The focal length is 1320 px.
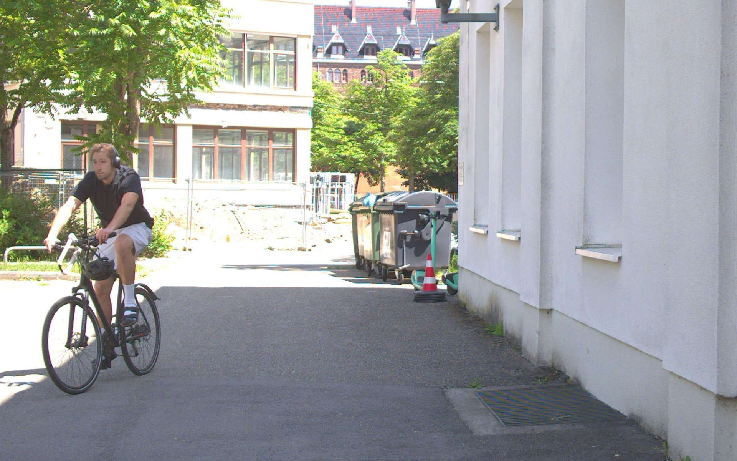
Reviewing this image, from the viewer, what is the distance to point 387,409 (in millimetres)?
8963

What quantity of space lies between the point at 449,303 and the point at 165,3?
11872 mm

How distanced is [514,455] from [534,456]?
22cm

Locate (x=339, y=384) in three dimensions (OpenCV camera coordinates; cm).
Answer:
(-21, 121, 1008)

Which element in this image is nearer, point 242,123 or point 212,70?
point 212,70

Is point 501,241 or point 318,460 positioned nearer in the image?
point 318,460

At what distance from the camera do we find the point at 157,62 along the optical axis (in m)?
26.2

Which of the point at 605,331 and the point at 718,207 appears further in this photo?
the point at 605,331

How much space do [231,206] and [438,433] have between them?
39322 mm

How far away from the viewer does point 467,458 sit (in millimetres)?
7377

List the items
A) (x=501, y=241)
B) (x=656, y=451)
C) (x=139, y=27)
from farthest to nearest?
1. (x=139, y=27)
2. (x=501, y=241)
3. (x=656, y=451)

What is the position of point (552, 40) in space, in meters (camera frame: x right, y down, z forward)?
(1.50, -1.48, 10.59)

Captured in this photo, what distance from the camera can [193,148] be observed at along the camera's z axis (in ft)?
187

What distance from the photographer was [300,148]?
59885 mm

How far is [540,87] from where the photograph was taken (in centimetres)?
1115

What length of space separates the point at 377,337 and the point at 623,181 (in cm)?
433

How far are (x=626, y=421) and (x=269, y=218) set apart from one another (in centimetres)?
3937

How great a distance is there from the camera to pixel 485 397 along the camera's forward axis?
949 cm

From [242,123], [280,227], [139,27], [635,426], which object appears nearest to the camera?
[635,426]

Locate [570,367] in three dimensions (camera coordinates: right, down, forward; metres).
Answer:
(1.60, 1.10, 10.27)

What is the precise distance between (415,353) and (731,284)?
239 inches

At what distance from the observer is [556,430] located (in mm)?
8138

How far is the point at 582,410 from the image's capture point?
8807 mm
